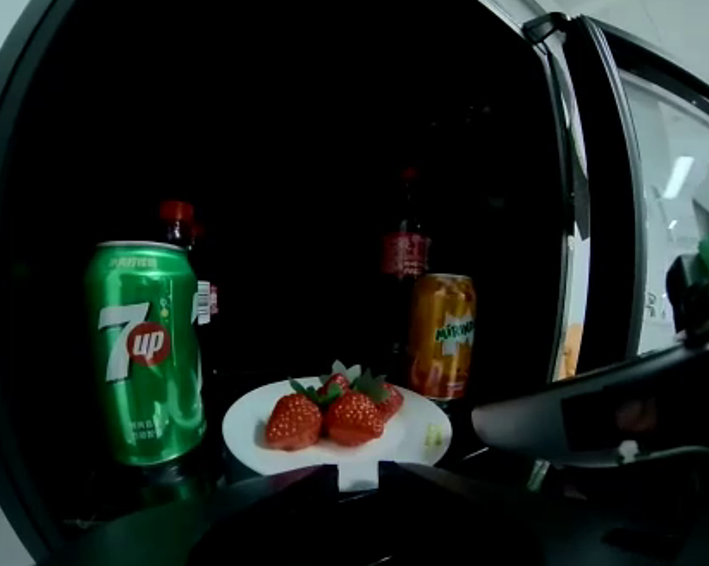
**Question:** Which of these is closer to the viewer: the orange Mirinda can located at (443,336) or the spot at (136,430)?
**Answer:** the spot at (136,430)

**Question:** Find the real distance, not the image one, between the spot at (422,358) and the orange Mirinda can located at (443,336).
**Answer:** 0.026 m

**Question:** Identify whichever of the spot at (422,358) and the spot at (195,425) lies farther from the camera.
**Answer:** the spot at (422,358)

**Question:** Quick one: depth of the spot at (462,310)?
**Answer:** 0.209 m

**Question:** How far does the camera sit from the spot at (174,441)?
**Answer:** 0.098 m

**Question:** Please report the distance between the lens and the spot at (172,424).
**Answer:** 0.099 m

